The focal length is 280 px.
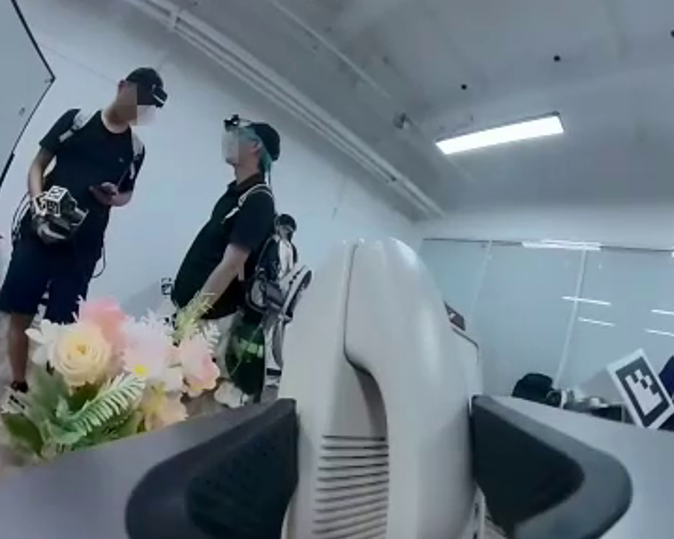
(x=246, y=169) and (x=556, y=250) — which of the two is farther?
(x=556, y=250)

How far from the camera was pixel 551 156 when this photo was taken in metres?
2.873

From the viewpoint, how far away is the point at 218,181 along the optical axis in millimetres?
2864

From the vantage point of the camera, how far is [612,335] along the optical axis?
1.845 m

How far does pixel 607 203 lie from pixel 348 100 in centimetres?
344.3

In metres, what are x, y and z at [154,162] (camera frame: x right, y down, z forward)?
(-1.805, -1.022, 2.516)

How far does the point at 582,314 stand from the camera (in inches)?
84.00

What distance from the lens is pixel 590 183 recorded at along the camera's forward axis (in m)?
2.430

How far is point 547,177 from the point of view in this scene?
2896mm

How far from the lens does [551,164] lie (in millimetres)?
2872

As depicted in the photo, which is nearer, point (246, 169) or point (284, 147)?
point (246, 169)

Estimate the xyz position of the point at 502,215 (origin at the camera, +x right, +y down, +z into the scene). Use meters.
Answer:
(2.134, -0.720, 3.254)

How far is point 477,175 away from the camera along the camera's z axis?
146.52 inches

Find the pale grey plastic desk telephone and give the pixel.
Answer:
(372, 352)

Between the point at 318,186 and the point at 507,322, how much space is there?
9.064 feet

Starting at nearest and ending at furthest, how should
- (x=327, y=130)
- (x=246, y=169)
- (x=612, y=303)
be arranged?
(x=246, y=169) < (x=612, y=303) < (x=327, y=130)

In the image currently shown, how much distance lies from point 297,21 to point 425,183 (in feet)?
9.504

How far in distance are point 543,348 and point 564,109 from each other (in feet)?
8.840
